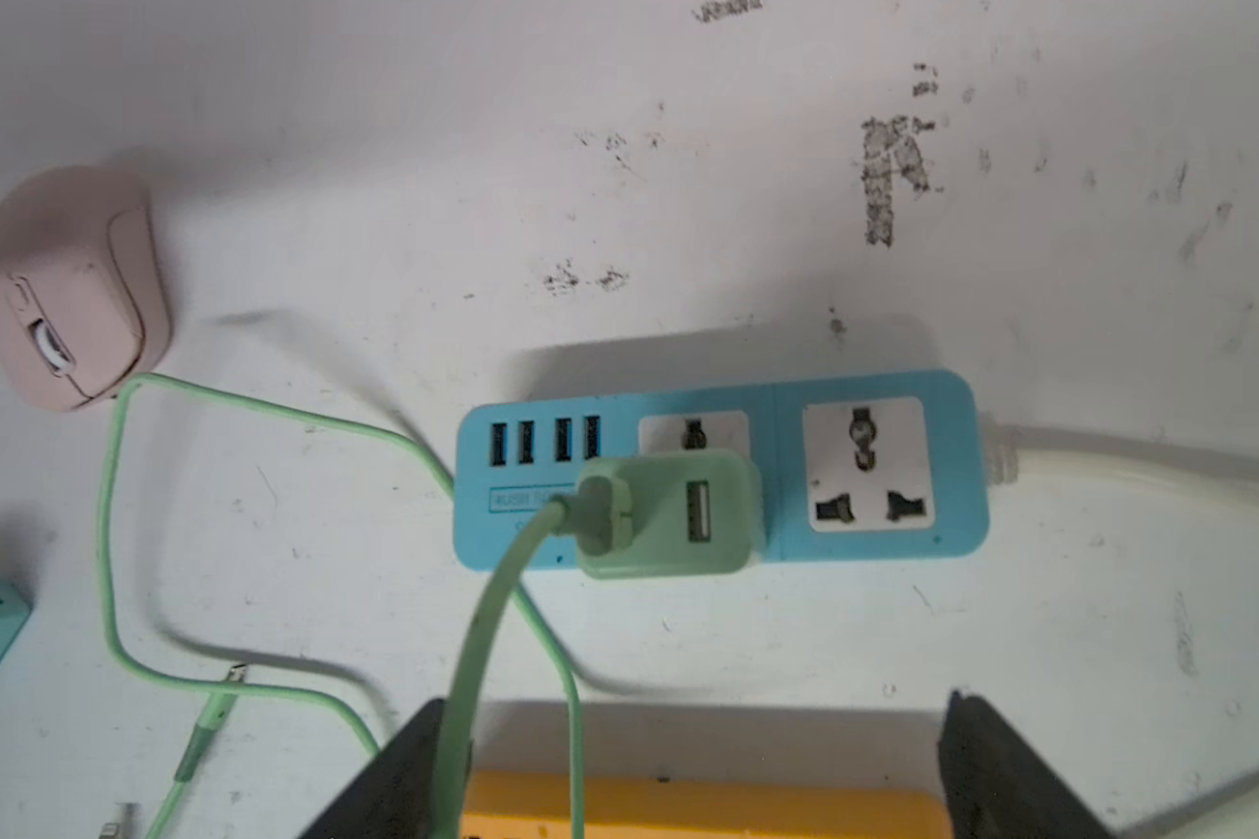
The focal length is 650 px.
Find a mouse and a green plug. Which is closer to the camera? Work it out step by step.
Mouse: pixel (74, 300), depth ≈ 25.6 cm
Green plug: pixel (661, 513), depth ≈ 14.4 cm
Depths: 14.4 < 25.6
Answer: green plug
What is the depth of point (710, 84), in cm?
25.2
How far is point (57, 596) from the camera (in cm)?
26.4
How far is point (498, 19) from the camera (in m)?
0.28
